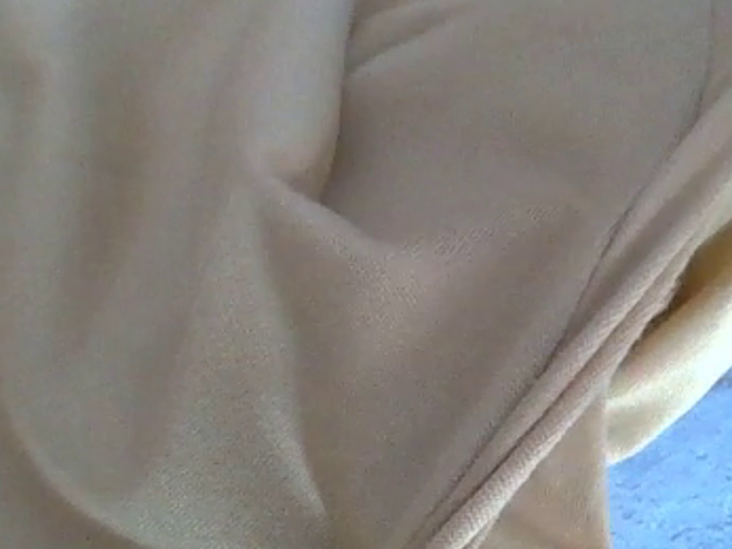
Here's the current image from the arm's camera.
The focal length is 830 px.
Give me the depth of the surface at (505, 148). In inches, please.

5 inches

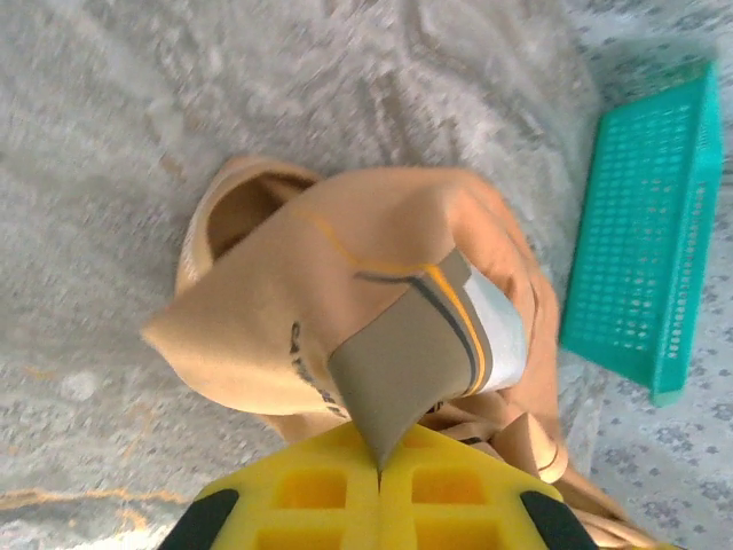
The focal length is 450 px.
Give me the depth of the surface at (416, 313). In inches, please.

3 inches

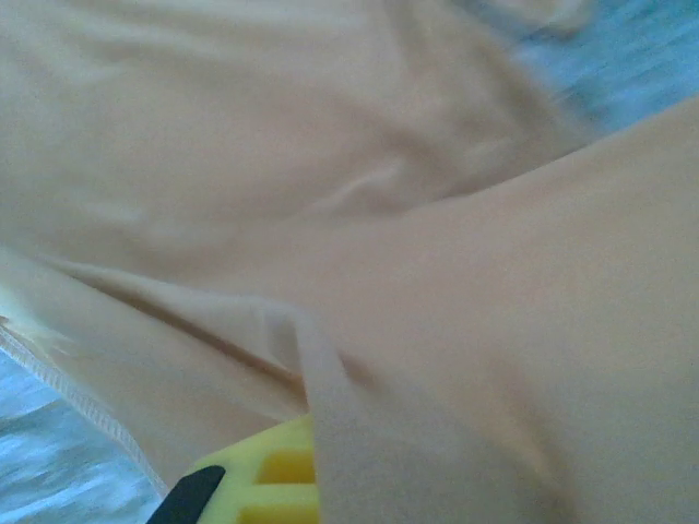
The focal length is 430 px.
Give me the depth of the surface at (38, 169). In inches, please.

9 inches

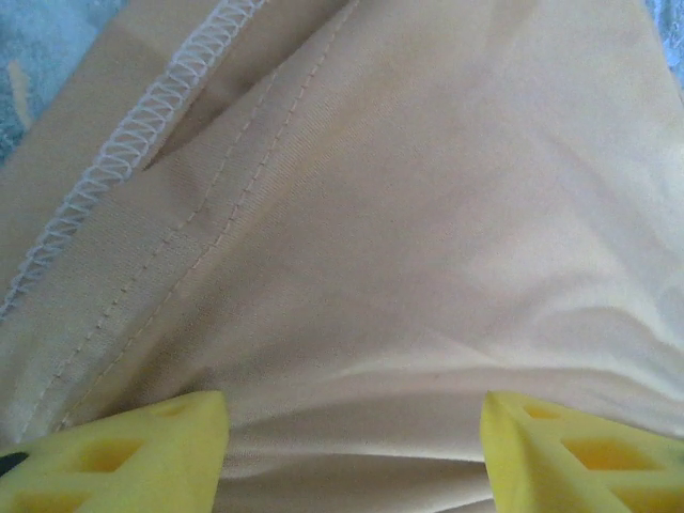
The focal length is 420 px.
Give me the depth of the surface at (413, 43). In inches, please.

4 inches

